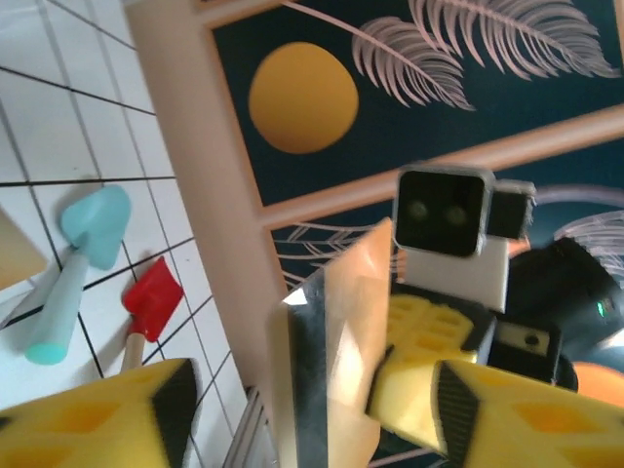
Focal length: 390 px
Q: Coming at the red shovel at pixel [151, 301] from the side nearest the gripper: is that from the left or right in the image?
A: right
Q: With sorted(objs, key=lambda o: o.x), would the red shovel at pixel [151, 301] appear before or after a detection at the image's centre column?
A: before
